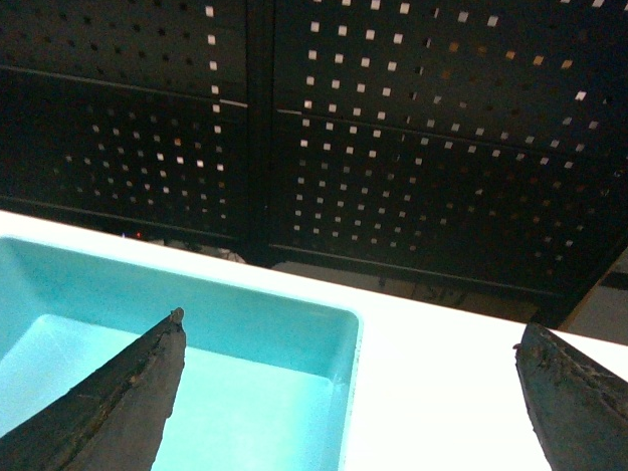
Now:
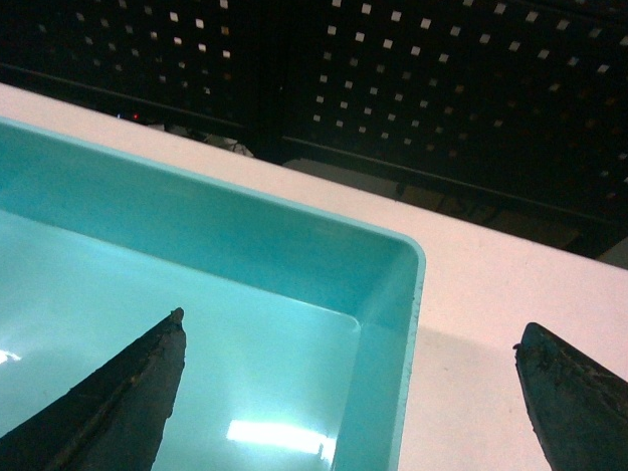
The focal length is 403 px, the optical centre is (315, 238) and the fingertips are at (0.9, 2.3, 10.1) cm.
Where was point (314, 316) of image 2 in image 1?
[296, 380]
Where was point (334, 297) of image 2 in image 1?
[309, 363]
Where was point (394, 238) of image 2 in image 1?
[341, 310]
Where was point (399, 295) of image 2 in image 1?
[350, 352]
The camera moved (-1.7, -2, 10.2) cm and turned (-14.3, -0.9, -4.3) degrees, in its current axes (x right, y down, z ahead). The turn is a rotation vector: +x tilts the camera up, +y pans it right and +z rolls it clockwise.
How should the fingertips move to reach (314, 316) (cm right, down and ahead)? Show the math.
In image 1: (296, 380)
Lens distortion: small
Without the rotation = (296, 380) rotated by (14.3, 0.9, 4.3) degrees = (297, 273)
Parallax in y = 273 − 316 = -43 px
Pixels from centre = 273 − 238 = 35 px
Depth = (focal length × move down − pixels from centre × move ahead) ÷ parallax = (403 × (-2) − 35 × 10.2) ÷ (-43) = (-806 − 357) ÷ (-43) = -1163 ÷ (-43) = 27.0 cm
Right of the camera = (x − centre x) × depth ÷ focal length = (314 − 315) × 27.0 ÷ 403 = -0.1 cm
Down from the camera = (y − centre y) × depth ÷ focal length = (316 − 238) × 27.0 ÷ 403 = 5.2 cm
From the fingertips = (right, down, depth) − fingertips = (-0.1, 5.2, 27.0) − (0.9, 2.3, 10.1) = (-1.0, 2.9, 16.9) cm
Between the fingers? no
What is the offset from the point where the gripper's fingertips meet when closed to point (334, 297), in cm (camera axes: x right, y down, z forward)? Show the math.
In image 1: (309, 363)
Lens distortion: small
Without the rotation = (309, 363) rotated by (14.3, 0.9, 4.3) degrees = (310, 258)
Parallax in y = 258 − 297 = -39 px
Pixels from centre = 258 − 238 = 20 px
Depth = (focal length × move down − pixels from centre × move ahead) ÷ parallax = (403 × (-2) − 20 × 10.2) ÷ (-39) = (-806 − 204) ÷ (-39) = -1010 ÷ (-39) = 25.9 cm
Right of the camera = (x − centre x) × depth ÷ focal length = (334 − 315) × 25.9 ÷ 403 = 1.2 cm
Down from the camera = (y − centre y) × depth ÷ focal length = (297 − 238) × 25.9 ÷ 403 = 3.8 cm
From the fingertips = (right, down, depth) − fingertips = (1.2, 3.8, 25.9) − (0.9, 2.3, 10.1) = (0.3, 1.5, 15.8) cm
Between the fingers? no
